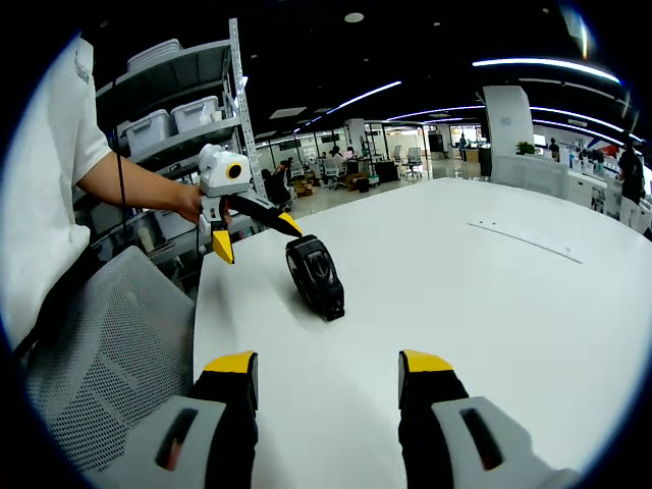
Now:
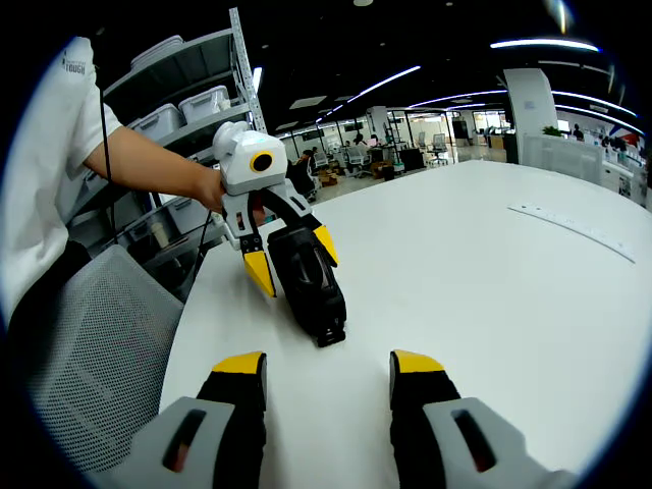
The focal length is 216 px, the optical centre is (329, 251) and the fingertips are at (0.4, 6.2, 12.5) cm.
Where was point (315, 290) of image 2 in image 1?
[324, 282]
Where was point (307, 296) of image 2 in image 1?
[317, 287]
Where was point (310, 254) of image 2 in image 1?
[321, 255]
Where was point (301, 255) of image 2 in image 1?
[316, 254]
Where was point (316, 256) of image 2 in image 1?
[325, 257]
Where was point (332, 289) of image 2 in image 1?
[335, 281]
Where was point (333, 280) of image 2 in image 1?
[335, 274]
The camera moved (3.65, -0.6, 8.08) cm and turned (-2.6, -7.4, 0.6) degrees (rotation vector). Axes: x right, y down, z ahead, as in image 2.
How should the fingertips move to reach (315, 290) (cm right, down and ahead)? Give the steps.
Same point in image 1: (324, 282)
Lens distortion: small
Without the rotation = (324, 282) rotated by (2.6, 7.4, -0.6) degrees = (352, 272)
Shift in x = 352 − 315 = 37 px
Pixels from centre = 352 − 329 = 23 px
Depth = (focal length × move right − pixels from centre × move ahead) / shift = (216 × 3.65 − 23 × 8.08) / 37 = (788.4 − 185.84) / 37 = 602.56 / 37 = 16.3 cm
Right of the camera = (x − centre x) × depth / focal length = (315 − 329) × 16.3 / 216 = -1.1 cm
Down from the camera = (y − centre y) × depth / focal length = (290 − 251) × 16.3 / 216 = 2.9 cm
From the fingertips = (right, down, depth) − fingertips = (-1.1, 2.9, 16.3) − (0.4, 6.2, 12.5) = (-1.5, -3.3, 3.8) cm
Between the fingers? no
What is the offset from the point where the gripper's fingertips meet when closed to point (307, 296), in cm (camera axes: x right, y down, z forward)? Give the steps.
Same point in image 1: (317, 287)
Lens distortion: small
Without the rotation = (317, 287) rotated by (2.6, 7.4, -0.6) degrees = (345, 277)
Shift in x = 345 − 307 = 38 px
Pixels from centre = 345 − 329 = 16 px
Depth = (focal length × move right − pixels from centre × move ahead) / shift = (216 × 3.65 − 16 × 8.08) / 38 = (788.4 − 129.28) / 38 = 659.12 / 38 = 17.3 cm
Right of the camera = (x − centre x) × depth / focal length = (307 − 329) × 17.3 / 216 = -1.8 cm
Down from the camera = (y − centre y) × depth / focal length = (296 − 251) × 17.3 / 216 = 3.6 cm
From the fingertips = (right, down, depth) − fingertips = (-1.8, 3.6, 17.3) − (0.4, 6.2, 12.5) = (-2.2, -2.6, 4.8) cm
Between the fingers? no
